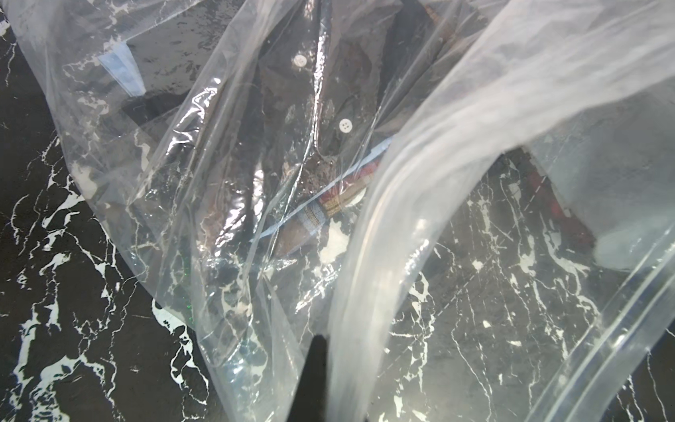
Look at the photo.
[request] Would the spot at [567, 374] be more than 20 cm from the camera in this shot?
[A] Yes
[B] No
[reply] A
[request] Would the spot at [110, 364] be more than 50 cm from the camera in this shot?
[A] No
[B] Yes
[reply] A
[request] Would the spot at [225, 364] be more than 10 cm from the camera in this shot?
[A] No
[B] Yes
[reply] B
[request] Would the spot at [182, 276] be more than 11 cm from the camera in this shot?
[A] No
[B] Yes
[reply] B
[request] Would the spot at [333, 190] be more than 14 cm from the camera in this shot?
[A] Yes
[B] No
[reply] A
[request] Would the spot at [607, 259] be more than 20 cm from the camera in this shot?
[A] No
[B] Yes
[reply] B
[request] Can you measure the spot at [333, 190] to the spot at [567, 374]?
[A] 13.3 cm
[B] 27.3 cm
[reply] B
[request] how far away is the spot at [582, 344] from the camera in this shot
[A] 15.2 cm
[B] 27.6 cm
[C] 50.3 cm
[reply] B
